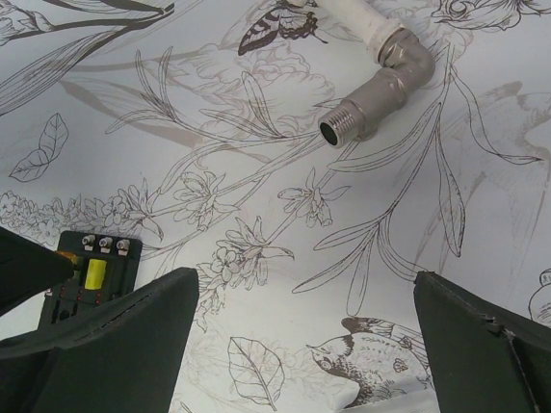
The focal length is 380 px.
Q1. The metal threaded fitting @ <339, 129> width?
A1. 0.8 inches.

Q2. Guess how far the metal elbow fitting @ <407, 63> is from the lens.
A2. 8.6 inches.

